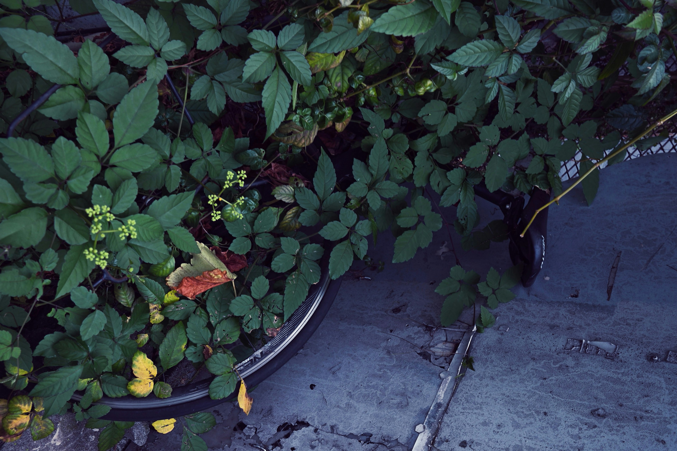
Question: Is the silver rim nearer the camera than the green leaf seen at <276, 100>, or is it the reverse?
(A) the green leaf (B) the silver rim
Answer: (A)

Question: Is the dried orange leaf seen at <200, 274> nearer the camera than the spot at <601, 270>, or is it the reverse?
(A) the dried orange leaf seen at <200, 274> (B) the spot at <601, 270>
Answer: (A)

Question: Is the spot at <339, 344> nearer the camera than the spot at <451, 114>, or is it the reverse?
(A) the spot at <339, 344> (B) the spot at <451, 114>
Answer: (B)

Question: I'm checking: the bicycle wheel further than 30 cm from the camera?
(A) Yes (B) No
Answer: (A)

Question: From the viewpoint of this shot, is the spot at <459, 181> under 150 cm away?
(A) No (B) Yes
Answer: (B)

